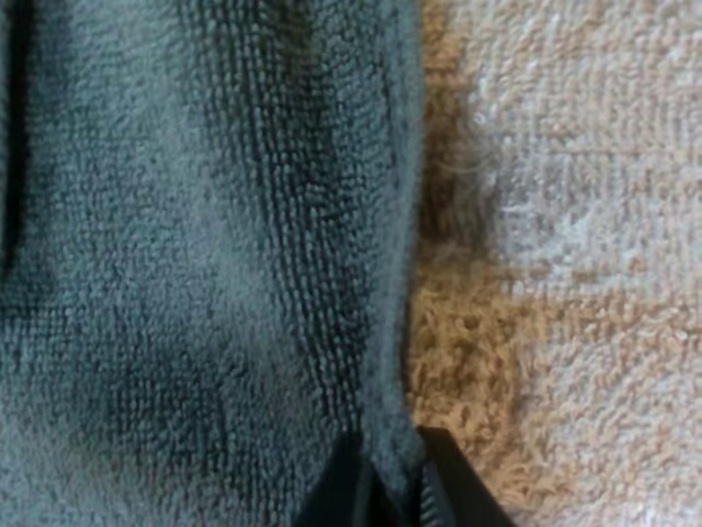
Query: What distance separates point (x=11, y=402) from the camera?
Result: 14.2 cm
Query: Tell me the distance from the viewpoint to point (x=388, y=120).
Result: 12.5 cm
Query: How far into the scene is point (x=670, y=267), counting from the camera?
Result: 13.3 cm
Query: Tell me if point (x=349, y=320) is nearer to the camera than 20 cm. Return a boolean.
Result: true
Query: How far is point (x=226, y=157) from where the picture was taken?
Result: 12.5 cm
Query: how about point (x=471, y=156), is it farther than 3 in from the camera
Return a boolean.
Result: true
